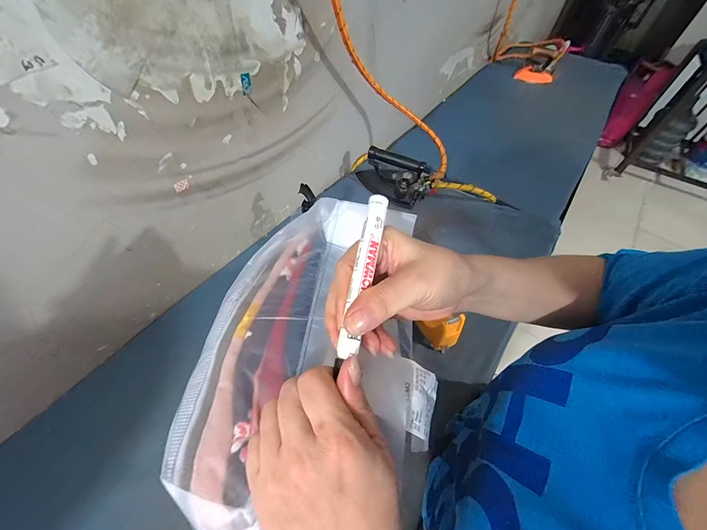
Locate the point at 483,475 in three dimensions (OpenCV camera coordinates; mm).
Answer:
(100, 162, 234)

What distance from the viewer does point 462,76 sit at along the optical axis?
4.319 feet

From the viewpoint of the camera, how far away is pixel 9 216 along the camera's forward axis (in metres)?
0.35

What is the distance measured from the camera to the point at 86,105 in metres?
0.35

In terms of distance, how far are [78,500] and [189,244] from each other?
441 mm

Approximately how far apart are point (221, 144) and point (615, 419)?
60.3 centimetres

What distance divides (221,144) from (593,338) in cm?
57.4

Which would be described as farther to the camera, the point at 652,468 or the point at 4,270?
the point at 4,270

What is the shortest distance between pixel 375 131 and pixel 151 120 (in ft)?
2.72

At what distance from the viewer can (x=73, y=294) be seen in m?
0.46

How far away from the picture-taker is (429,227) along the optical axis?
0.83m

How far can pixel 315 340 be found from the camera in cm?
24.5

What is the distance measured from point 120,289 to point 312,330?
0.45 meters

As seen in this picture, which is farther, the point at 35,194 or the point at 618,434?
the point at 35,194

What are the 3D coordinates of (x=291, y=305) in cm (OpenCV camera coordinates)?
(-5.4, 3.6, 26.7)

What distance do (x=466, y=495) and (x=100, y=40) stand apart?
569 mm

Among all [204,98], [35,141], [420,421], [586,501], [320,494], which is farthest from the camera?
[204,98]

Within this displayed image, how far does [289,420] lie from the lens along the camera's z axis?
175 mm

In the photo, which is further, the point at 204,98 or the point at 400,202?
the point at 400,202

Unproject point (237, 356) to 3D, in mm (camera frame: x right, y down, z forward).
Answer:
(-90, 71, 237)

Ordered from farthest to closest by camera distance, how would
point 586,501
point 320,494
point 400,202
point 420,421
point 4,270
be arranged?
point 400,202
point 4,270
point 420,421
point 586,501
point 320,494

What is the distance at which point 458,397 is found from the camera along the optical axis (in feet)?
1.80

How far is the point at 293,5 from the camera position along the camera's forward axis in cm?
50.3
